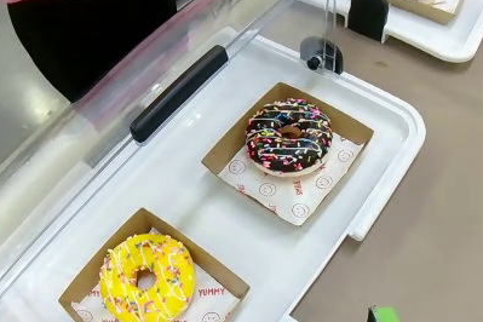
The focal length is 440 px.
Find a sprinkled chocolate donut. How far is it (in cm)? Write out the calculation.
Position in the image: (289, 132)
Edges: (246, 136), (332, 136)
Size in the image = 332 - 246 = 86 px
Physical size ≈ 9.1 cm
Depth = focal length * physical size / size in the image = 440 * 9.1 / 86 = 46.6 cm
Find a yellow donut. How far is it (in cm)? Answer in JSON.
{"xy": [150, 308], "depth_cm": 38.8}
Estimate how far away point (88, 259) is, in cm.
44.5
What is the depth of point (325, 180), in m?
0.447
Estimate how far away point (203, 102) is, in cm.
53.4
